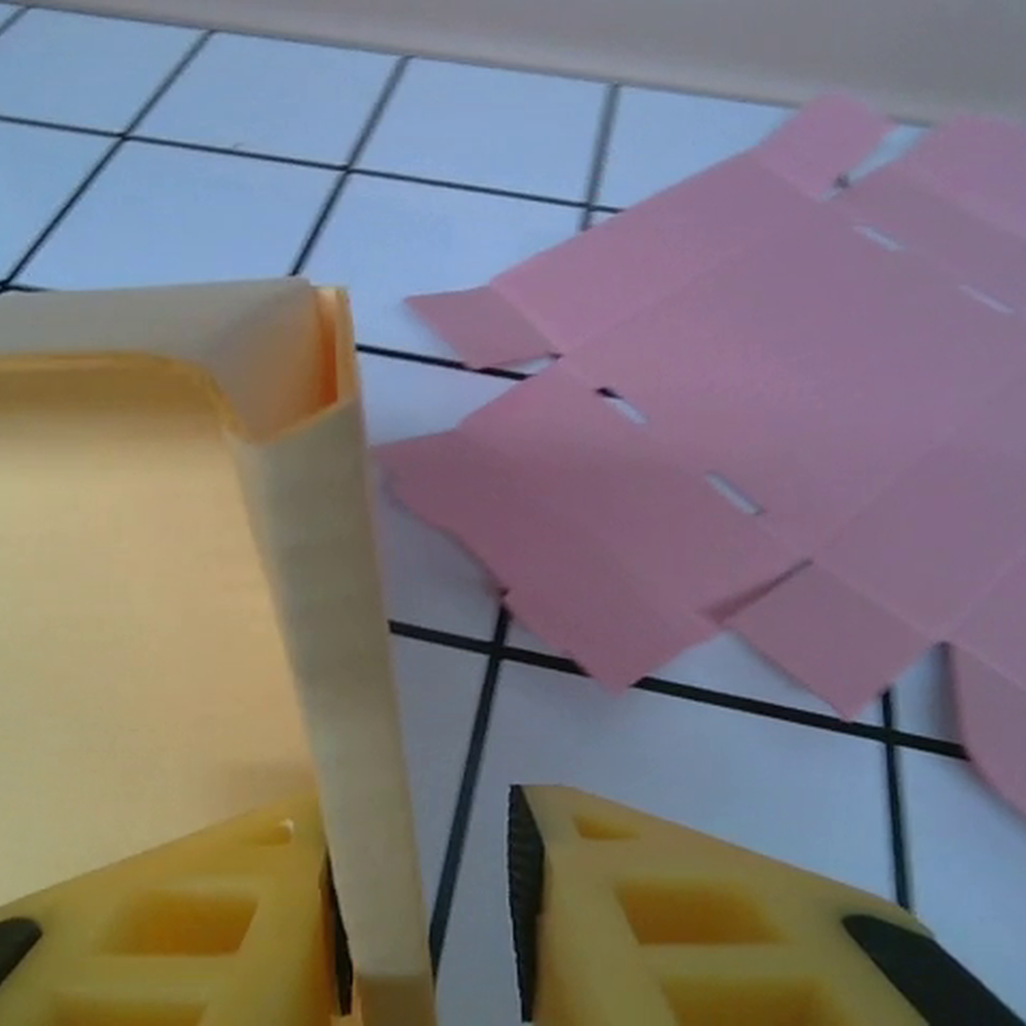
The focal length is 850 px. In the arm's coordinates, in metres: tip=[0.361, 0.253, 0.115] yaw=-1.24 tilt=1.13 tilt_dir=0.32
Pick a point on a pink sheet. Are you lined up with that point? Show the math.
Pink sheet: at (871, 358)
Going straight down, the gripper lands at: (430, 995)
Error right in the picture ≈ 0.151 m
Error up in the picture ≈ 0.188 m
Picture right, in the arm's axes = (cos(yaw), sin(yaw)) = (cos(-1.24), sin(-1.24)) = (0.325, -0.946)
Picture up, in the arm's axes = (-sin(yaw), cos(yaw)) = (0.946, 0.325)
Move = error right * picture right + error up * picture up = 0.151 * (0.325, -0.946) + 0.188 * (0.946, 0.325) = (0.227, -0.082) m
New position = tip + move = (0.361, 0.253) + (0.227, -0.082) = (0.588, 0.171) m
Length of the move = sqrt(0.227^2 + (-0.082)^2) = 0.241 m
Lined up (within 0.02 m)? 0.241 >= 0.02, so no
